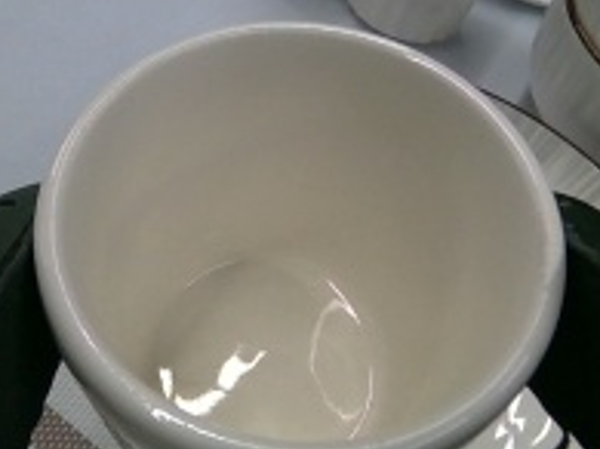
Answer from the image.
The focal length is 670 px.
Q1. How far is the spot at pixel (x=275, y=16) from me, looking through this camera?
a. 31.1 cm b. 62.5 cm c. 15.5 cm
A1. a. 31.1 cm

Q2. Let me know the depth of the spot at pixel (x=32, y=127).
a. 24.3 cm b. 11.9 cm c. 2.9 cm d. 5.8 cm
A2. a. 24.3 cm

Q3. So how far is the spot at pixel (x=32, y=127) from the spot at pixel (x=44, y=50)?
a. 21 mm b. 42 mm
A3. b. 42 mm

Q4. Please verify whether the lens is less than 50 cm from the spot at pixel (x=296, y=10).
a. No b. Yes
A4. b. Yes

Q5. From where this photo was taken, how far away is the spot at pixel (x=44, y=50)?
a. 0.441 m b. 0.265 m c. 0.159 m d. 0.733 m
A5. b. 0.265 m

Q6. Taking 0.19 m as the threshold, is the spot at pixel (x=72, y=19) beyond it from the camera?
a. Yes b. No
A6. a. Yes

